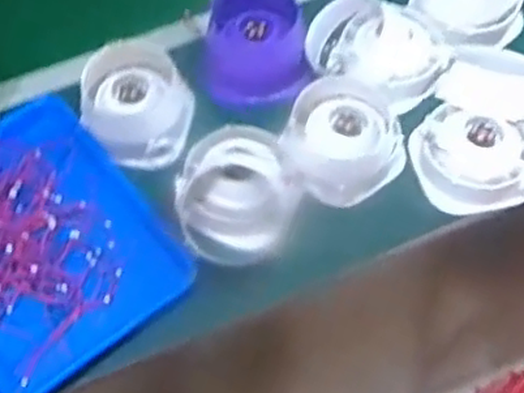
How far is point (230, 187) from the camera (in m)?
0.873
